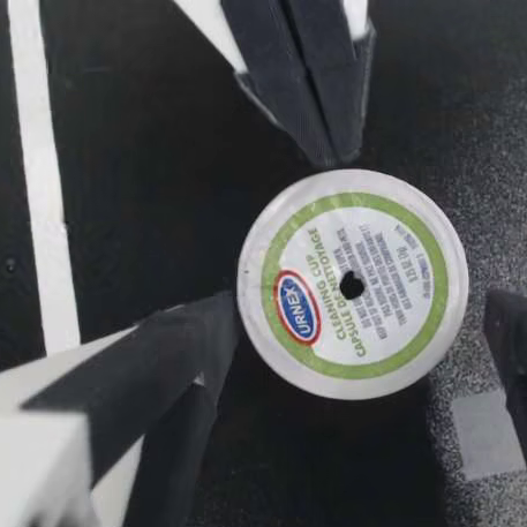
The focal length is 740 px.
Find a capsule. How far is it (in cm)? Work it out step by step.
Location: (353, 283)
Opposite edges: (238, 284), (467, 284)
Size in the image = 467 - 238 = 229 px
True size: about 4.9 cm
Depth = focal length * true size / size in the image = 740 * 4.9 / 229 = 15.8 cm
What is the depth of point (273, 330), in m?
0.155
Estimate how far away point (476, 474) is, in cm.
18.6
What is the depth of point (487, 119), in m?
0.199
